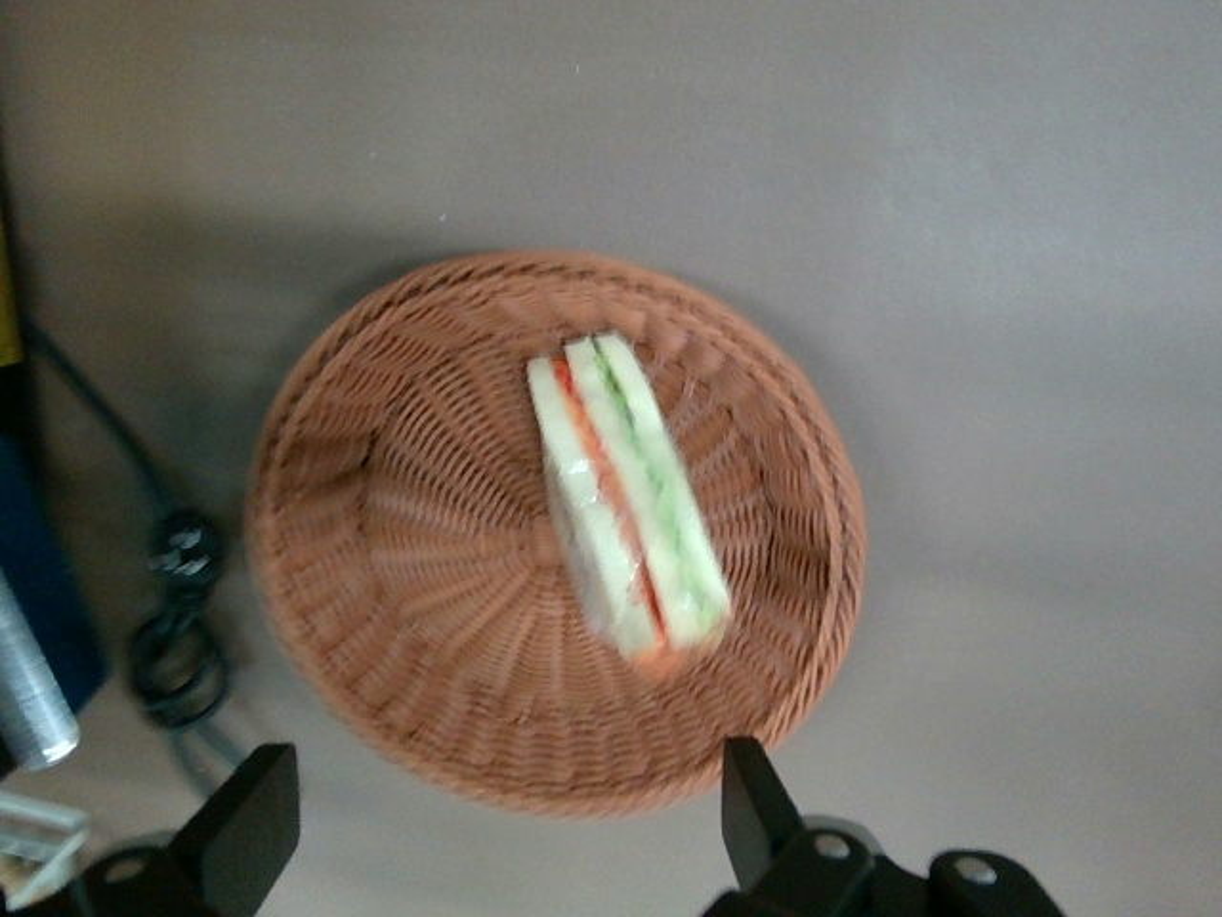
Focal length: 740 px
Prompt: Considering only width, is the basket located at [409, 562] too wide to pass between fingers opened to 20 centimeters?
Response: Yes.

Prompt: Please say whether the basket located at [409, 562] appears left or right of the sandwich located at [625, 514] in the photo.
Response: Left.

